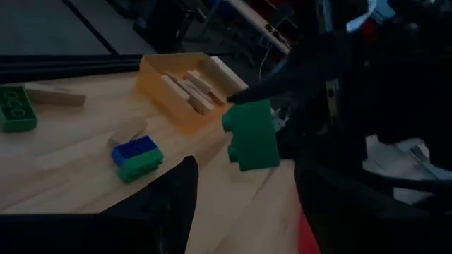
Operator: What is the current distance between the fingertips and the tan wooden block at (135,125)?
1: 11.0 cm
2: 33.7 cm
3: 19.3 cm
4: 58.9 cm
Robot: 2
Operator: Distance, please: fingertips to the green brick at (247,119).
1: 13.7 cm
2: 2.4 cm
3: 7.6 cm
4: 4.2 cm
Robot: 2
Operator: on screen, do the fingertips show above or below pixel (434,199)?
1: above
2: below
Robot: 1
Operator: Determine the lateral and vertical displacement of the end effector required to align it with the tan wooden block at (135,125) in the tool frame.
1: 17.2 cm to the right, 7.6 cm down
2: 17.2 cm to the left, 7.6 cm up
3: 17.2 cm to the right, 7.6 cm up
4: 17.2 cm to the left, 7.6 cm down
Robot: 4
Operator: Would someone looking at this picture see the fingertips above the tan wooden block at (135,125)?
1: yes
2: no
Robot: 2
